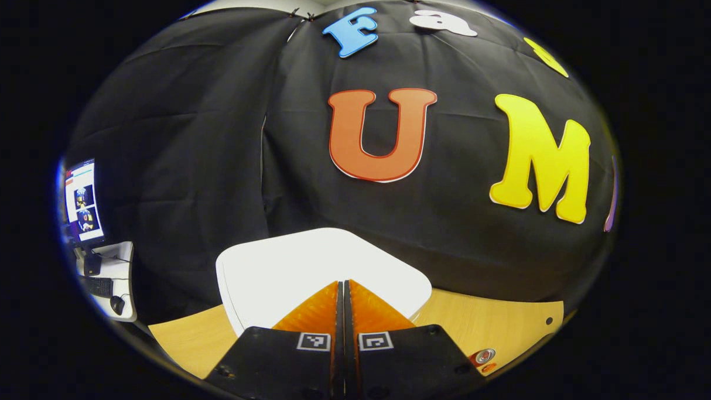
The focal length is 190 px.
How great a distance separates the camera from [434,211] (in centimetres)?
41.3

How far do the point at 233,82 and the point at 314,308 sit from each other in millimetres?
782

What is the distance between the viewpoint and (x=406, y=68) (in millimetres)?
380

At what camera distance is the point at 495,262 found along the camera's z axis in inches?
13.47

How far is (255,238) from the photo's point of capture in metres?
0.651

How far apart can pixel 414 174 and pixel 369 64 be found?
0.409 meters

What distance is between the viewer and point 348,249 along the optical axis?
0.842ft

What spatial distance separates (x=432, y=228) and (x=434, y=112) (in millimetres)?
317

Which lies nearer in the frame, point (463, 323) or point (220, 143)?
point (463, 323)

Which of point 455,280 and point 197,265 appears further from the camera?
point 197,265

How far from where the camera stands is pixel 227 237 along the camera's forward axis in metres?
0.578

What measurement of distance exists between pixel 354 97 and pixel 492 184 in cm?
44.4

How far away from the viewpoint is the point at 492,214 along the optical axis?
13.30 inches

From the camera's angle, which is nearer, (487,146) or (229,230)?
(487,146)

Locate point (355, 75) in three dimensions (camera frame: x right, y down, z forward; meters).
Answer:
(0.005, -0.433, 0.457)

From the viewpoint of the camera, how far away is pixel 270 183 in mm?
632

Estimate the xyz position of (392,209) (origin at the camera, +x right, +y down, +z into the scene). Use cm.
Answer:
(9.3, 2.8, 46.8)
